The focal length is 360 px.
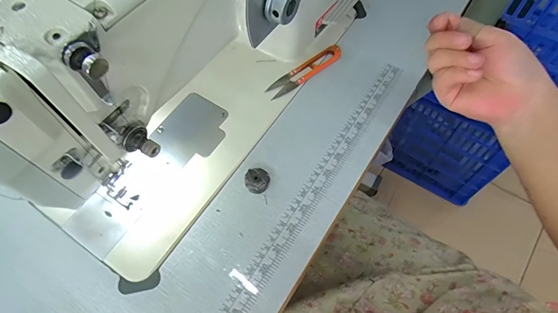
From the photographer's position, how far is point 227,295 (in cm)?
35.1

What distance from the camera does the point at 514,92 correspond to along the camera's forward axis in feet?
1.019

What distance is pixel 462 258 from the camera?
21.19 inches

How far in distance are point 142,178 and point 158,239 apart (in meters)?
0.076

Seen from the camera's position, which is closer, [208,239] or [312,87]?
[208,239]

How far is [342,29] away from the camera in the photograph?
1.663 ft

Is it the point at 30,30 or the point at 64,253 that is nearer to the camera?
the point at 30,30

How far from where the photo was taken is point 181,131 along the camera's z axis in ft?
1.447

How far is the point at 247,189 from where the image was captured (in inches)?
15.81

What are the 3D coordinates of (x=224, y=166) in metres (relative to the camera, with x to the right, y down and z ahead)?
(-0.065, 0.012, 0.419)

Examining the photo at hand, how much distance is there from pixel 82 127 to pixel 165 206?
177 millimetres

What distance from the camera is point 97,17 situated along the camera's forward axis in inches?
8.61

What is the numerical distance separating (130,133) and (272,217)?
0.172m

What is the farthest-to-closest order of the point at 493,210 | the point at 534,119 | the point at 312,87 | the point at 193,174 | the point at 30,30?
the point at 493,210 > the point at 312,87 > the point at 193,174 > the point at 534,119 > the point at 30,30

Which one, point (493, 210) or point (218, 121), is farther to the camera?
point (493, 210)

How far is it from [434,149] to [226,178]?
0.846 meters

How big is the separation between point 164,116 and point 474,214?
1.022 meters

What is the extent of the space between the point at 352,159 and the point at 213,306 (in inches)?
8.59

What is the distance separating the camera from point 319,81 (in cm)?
46.9

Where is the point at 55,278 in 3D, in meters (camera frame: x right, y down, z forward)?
(-0.230, 0.126, 0.367)

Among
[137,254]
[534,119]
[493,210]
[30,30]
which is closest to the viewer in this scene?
[30,30]

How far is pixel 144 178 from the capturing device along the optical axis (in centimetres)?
40.8

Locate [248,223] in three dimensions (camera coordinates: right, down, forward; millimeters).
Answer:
(-33, 73, 386)
